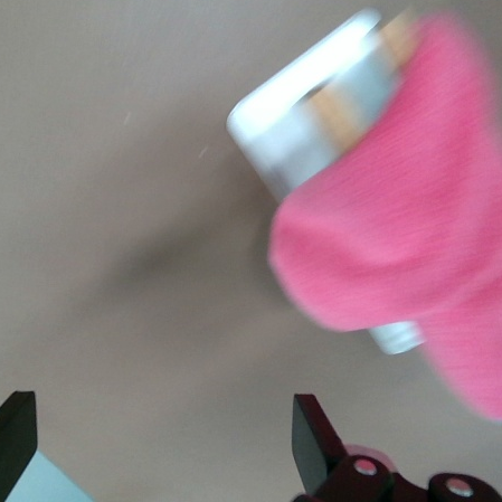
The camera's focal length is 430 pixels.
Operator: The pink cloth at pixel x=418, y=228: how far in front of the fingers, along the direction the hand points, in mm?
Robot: around 87 mm
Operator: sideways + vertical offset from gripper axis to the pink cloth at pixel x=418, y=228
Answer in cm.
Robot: 13.8 cm to the right, 6.1 cm up
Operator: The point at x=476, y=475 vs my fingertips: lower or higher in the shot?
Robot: lower
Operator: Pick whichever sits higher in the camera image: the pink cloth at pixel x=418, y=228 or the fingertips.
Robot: the pink cloth at pixel x=418, y=228
